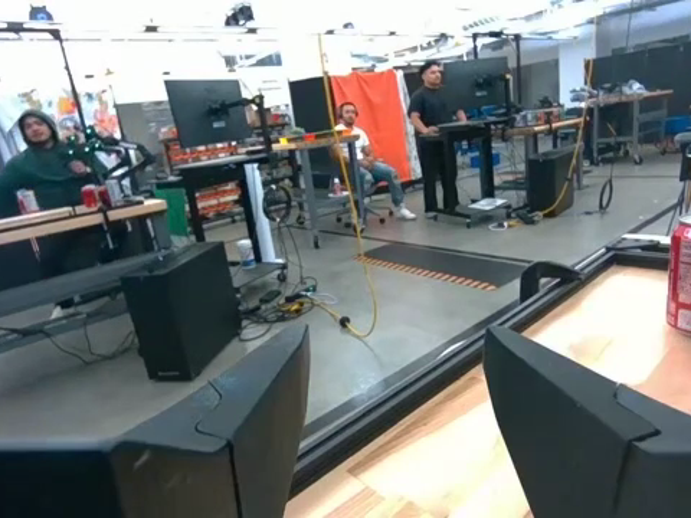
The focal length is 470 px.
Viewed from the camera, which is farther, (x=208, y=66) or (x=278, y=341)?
(x=208, y=66)

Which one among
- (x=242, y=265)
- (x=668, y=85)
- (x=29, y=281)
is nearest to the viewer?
(x=29, y=281)

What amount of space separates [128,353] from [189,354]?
66.5 centimetres

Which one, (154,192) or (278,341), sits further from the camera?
(154,192)

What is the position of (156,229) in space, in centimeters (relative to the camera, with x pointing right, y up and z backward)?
(-111.7, 17.3, -277.3)

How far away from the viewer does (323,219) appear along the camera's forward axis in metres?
5.197

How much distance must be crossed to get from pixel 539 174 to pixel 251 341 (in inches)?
103.73

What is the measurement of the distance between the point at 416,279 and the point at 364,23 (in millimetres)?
3512

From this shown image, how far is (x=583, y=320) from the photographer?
0.547m

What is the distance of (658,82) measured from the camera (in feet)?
15.666

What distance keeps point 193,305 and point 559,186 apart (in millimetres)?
3000

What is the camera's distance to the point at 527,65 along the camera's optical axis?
5.245 metres

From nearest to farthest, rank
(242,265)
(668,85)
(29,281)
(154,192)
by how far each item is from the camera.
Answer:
(29,281) < (154,192) < (242,265) < (668,85)

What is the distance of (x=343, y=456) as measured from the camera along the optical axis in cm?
38.5

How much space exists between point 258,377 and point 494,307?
8.745 ft

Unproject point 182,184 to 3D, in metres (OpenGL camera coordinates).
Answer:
(-1.125, 0.510, -3.237)

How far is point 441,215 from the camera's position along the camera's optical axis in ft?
15.791

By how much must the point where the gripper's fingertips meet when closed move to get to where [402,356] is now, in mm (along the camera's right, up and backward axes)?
(261, -448, -2125)

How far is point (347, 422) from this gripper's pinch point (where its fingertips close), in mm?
322

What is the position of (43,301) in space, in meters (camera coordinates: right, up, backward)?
(-1.582, -0.224, -2.458)

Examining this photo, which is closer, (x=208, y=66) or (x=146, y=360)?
(x=146, y=360)

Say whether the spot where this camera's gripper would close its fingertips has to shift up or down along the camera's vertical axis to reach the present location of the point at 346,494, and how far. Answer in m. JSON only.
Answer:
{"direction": "down", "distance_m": 0.156}

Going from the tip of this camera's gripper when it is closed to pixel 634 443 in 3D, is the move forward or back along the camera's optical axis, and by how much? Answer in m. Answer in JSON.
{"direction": "back", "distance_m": 0.052}

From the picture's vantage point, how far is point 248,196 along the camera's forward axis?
11.551ft

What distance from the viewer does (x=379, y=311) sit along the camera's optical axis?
277.9cm

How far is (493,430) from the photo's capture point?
1.272ft

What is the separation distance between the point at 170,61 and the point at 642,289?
5.212 m
